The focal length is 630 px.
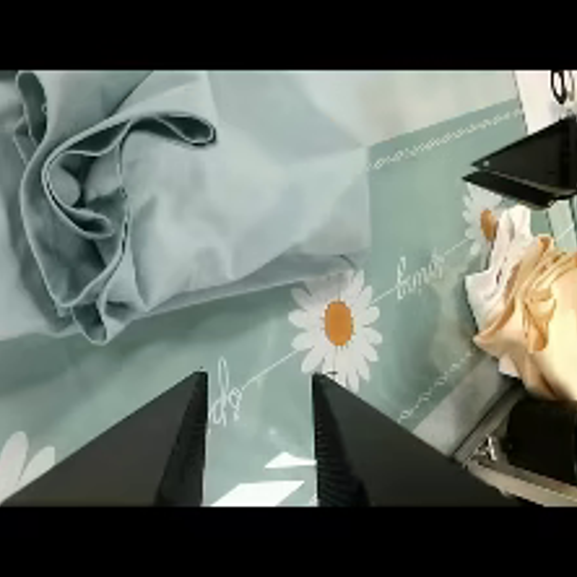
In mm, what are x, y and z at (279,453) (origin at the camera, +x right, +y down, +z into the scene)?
(-7, 121, 455)

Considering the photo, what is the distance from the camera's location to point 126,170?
0.386m

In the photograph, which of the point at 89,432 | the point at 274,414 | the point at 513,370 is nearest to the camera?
the point at 89,432

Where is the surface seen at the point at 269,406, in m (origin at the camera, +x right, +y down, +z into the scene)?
(-0.014, 0.086, 0.453)

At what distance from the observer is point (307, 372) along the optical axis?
48.7 centimetres

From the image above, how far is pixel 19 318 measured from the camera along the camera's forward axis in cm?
32.8

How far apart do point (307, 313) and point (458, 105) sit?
0.359m

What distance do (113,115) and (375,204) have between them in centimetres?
27.3

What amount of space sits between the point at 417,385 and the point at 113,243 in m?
0.338

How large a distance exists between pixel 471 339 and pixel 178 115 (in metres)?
0.412

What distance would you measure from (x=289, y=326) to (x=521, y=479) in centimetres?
27.5

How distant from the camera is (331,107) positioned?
0.543 metres

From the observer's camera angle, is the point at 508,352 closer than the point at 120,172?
No

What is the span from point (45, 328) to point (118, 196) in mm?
93

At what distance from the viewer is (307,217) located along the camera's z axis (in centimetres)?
50.7

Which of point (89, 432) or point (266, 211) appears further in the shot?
point (266, 211)

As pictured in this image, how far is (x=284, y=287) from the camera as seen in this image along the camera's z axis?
47.9 cm

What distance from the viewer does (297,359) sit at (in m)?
0.480

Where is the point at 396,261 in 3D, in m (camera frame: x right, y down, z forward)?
(0.101, -0.026, 0.591)

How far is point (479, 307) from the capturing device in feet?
2.218

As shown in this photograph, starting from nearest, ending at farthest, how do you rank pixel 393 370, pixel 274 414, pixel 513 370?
pixel 274 414
pixel 393 370
pixel 513 370

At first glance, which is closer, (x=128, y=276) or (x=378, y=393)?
(x=128, y=276)

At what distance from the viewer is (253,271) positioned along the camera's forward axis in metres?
0.457
